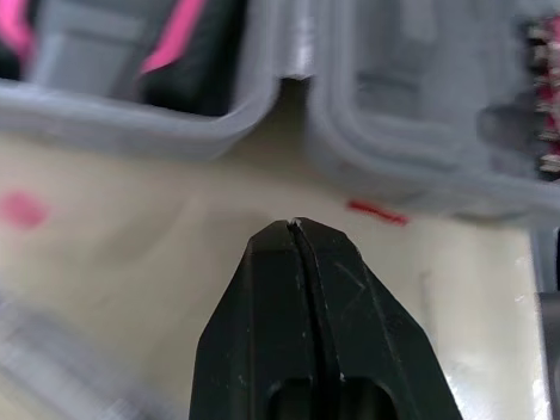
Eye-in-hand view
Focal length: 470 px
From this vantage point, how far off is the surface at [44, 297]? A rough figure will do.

~3 inches

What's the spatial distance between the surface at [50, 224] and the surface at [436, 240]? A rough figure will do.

~3 inches

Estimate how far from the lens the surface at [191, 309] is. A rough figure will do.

~3 inches

